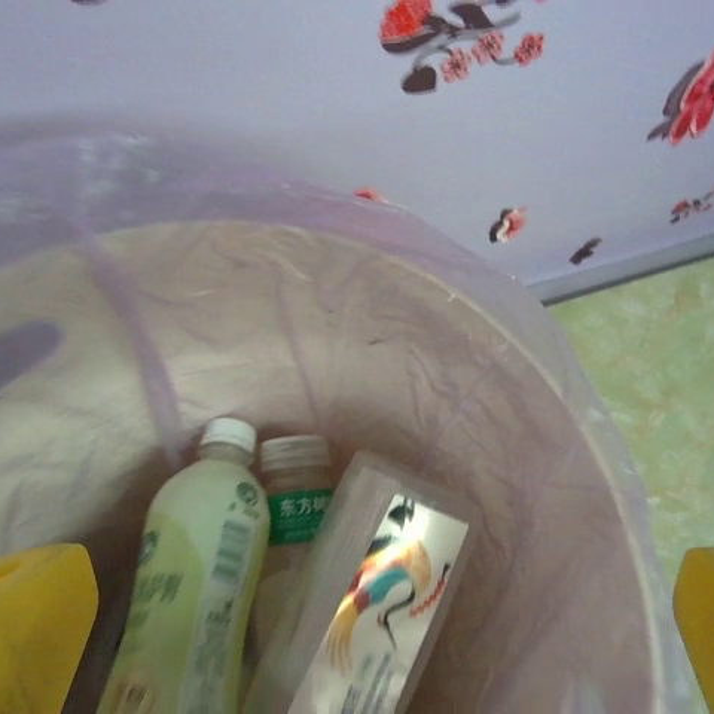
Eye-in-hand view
If you push the bottle at x=176, y=665 toward the centre of the photo, on which side of it are you, left or right? Left
Should the camera pan right to bring the bottle at x=176, y=665 to the centre of the shot? No
To slide the white cap at x=225, y=430 to the nearest side edge of the photo, which way should it move, right or left? Left
Turning the image 90 degrees clockwise, in which half would the white cap at x=225, y=430 land, top or bottom? Top
